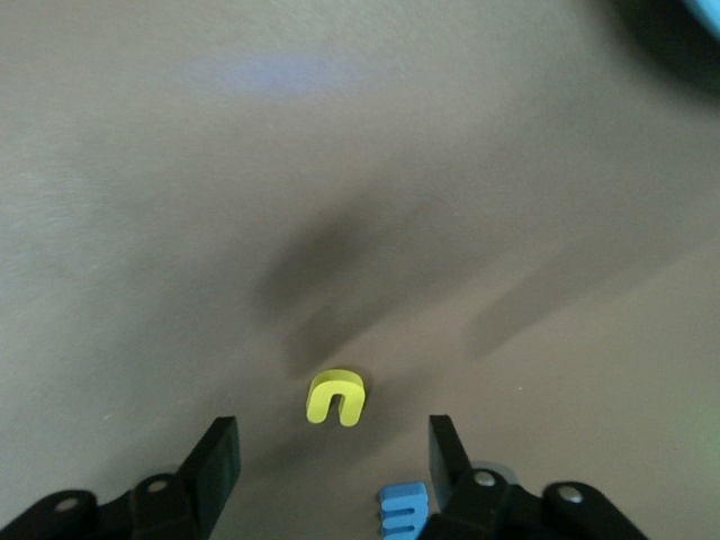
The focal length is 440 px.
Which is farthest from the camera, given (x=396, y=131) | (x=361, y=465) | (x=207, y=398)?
(x=361, y=465)

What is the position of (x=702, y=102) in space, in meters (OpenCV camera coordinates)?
(0.123, -0.061, 0.156)

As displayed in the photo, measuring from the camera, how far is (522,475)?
0.753ft

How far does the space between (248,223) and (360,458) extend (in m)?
0.128

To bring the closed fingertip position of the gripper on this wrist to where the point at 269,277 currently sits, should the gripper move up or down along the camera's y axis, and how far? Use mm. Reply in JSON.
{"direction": "up", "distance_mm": 58}

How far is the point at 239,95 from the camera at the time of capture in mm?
139

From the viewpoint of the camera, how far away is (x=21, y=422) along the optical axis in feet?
0.590

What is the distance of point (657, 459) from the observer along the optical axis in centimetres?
23.6

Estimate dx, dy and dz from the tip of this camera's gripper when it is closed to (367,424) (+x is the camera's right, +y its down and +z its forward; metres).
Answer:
(0.013, 0.012, 0.039)

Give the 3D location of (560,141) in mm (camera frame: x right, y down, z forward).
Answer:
(72, -47, 157)

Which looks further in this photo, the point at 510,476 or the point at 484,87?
the point at 510,476

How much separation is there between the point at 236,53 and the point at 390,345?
123 millimetres

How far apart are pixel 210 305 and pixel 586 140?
153 mm

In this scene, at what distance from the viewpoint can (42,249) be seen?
15.2 centimetres

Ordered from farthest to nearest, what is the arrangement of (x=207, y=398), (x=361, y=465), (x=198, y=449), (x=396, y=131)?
(x=361, y=465)
(x=207, y=398)
(x=396, y=131)
(x=198, y=449)

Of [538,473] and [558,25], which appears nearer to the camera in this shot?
[558,25]

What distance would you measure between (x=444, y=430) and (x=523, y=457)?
0.111m

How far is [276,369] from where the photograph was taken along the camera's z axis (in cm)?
18.4

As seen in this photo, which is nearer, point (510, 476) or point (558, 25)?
point (558, 25)

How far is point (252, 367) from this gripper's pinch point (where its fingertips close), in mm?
44

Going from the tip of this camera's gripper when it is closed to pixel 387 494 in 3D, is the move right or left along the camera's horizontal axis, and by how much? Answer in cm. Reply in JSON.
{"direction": "right", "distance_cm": 2.3}

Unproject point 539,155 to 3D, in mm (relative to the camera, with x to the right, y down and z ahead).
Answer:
(65, -42, 158)

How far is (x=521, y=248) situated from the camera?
0.173 meters

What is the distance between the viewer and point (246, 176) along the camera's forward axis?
0.149 meters

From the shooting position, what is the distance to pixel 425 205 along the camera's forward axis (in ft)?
0.529

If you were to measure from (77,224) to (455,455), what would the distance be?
0.477 feet

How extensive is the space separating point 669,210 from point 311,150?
14.5cm
